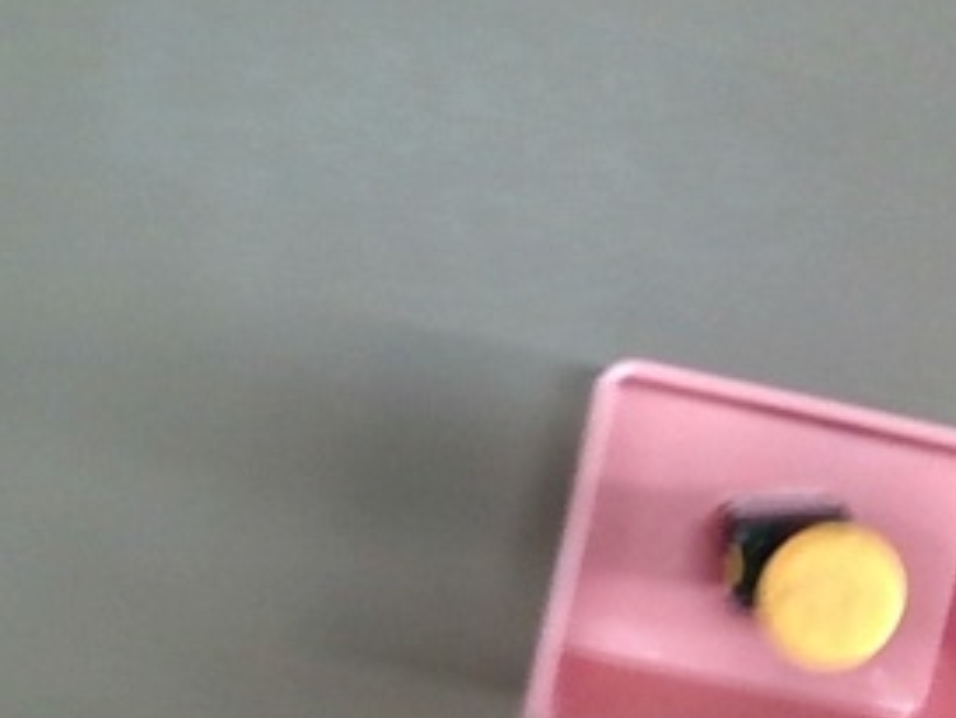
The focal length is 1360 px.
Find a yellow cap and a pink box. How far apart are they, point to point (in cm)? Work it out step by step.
Yellow cap: at (838, 586), depth: about 36.3 cm
Pink box: at (656, 681), depth: about 43.9 cm
Gap across the image: about 5.7 cm
Depth gap = 43.9 - 36.3 = 7.6 cm
Straight-line distance = sqrt(gap across the image^2 + depth gap^2) = sqrt(5.7^2 + 7.6^2) = 9.5 cm
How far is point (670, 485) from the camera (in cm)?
43.8
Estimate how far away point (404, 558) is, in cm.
43.9
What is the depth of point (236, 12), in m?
0.419
